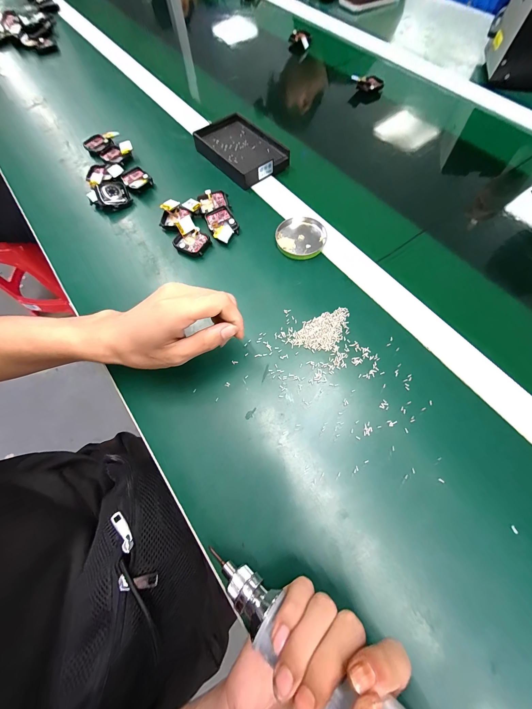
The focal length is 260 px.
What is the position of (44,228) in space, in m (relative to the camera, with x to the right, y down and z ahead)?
(-0.335, -0.191, 0.398)

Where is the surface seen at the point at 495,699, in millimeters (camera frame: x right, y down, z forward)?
(166, 250, 190)

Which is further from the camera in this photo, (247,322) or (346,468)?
(247,322)

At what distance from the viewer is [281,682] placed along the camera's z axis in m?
0.147

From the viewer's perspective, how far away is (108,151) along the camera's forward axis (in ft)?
1.384

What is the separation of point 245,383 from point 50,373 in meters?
1.160

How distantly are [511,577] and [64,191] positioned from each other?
0.707 meters

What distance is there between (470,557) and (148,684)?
13.34 inches

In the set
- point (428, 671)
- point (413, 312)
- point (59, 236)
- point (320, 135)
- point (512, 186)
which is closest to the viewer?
point (428, 671)

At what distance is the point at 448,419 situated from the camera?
260 millimetres

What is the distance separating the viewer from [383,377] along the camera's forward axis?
277mm

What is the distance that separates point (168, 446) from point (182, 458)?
18 millimetres

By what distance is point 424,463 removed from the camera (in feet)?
0.806

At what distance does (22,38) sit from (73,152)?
0.411m

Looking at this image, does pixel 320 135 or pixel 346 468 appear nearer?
pixel 346 468

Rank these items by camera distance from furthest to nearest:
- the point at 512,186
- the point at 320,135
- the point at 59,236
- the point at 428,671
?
1. the point at 320,135
2. the point at 512,186
3. the point at 59,236
4. the point at 428,671

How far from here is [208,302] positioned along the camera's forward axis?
208mm

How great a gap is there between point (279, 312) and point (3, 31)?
3.040 feet

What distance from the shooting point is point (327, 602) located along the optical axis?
0.168 metres

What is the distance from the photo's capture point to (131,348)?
0.223 meters

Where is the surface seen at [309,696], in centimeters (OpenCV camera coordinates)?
(2.3, 18.7, 14.3)

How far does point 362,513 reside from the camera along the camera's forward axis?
9.23 inches

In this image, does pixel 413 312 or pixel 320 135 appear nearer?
pixel 413 312
